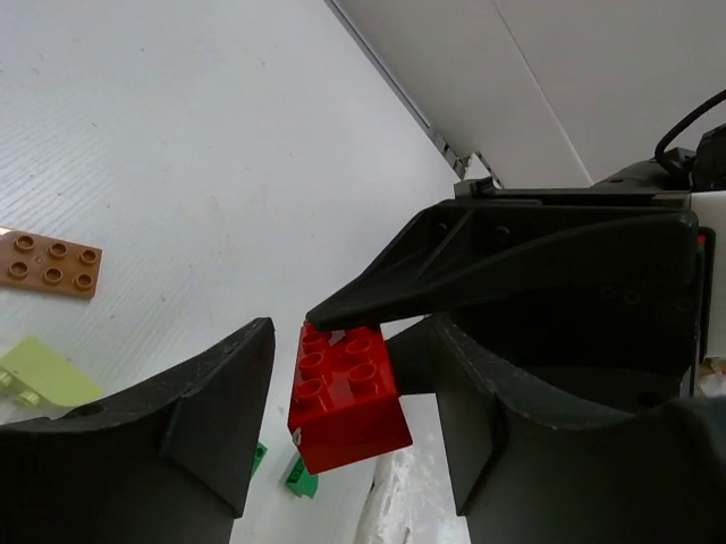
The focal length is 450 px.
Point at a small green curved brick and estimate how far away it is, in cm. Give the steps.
Location: (301, 482)
Edge pixels: (291, 472), (317, 486)
Size in the image = √((317 - 291)² + (486 - 472)²) = 30 px
True size ≈ 2.3 cm
Depth = focal length × true size / size in the image = 450 × 2.3 / 30 = 34.5 cm
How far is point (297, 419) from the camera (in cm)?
12.2
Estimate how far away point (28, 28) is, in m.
0.292
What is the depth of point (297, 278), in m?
0.397
